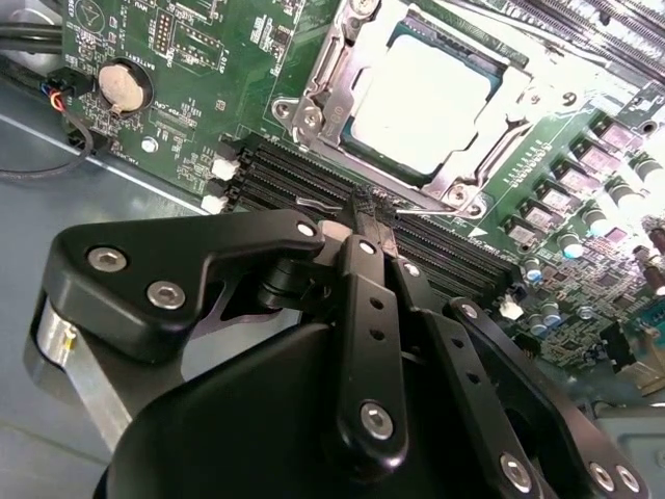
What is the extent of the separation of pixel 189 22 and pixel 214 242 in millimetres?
113

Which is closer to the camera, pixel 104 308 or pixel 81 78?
pixel 104 308

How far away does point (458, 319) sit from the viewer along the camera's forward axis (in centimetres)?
11.3

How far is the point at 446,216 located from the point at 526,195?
3.4 centimetres

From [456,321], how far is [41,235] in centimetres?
15.6

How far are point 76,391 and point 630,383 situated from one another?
23.2 centimetres

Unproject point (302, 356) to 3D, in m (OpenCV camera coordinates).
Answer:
(-0.005, 0.021, 0.078)

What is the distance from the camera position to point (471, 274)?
203 millimetres

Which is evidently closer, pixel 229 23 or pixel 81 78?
pixel 229 23

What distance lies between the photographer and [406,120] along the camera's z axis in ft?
0.516

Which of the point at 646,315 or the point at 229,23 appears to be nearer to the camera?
the point at 229,23

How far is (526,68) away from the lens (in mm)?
143

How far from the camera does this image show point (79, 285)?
6.6 centimetres

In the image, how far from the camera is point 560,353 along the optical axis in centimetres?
22.9

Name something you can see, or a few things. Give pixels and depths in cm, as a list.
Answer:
- green motherboard (187, 115): 18.2 cm
- thin metal rod (317, 203): 19.4 cm
- cpu cover (349, 77): 15.3 cm

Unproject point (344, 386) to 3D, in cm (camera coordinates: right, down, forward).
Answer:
(0.2, 2.2, 6.5)

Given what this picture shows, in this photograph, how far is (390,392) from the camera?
0.225ft

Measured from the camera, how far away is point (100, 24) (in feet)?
0.540
